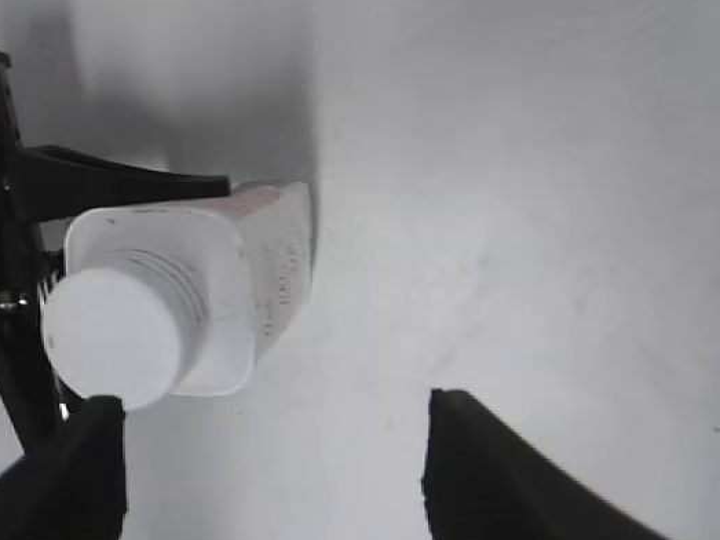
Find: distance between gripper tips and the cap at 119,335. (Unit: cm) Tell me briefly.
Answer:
About 6.6 cm from the cap at 119,335.
